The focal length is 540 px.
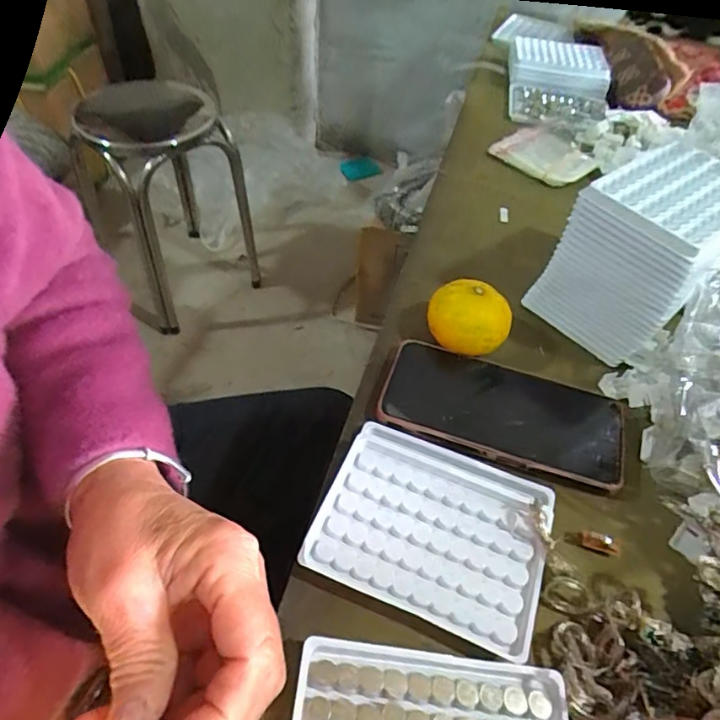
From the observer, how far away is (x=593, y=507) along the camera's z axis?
353mm

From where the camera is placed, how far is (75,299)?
0.34 m

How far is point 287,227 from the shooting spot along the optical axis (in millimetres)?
1565

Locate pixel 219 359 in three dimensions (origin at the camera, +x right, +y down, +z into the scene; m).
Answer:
(-0.354, -0.001, 1.355)

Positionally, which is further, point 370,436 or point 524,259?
point 524,259

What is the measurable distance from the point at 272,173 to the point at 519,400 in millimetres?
1341

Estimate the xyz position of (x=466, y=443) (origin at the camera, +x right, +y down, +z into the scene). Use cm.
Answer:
(7.2, 5.6, 36.3)

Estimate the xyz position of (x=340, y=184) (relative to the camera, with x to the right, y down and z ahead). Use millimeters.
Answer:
(-64, -566, 1730)

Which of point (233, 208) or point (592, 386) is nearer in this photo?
point (592, 386)

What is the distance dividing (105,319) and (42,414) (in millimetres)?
76

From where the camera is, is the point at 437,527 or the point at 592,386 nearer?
the point at 437,527

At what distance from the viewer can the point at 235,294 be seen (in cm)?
150.1

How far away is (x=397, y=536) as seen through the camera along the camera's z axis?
1.043ft

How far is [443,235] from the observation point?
0.53 meters

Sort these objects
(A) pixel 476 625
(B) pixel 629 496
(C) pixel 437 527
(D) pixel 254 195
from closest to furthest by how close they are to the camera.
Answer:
(A) pixel 476 625 < (C) pixel 437 527 < (B) pixel 629 496 < (D) pixel 254 195

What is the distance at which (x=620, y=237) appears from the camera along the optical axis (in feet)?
1.23

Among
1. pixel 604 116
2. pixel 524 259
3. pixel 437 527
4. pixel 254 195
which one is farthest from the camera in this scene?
pixel 254 195

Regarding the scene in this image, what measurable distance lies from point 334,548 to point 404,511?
0.05 m

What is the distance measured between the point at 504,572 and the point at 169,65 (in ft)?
5.79

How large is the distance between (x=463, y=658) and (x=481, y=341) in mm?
214

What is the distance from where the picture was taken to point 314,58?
1738 mm

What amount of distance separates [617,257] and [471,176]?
0.29 metres

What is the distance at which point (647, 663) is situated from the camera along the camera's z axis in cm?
27.6
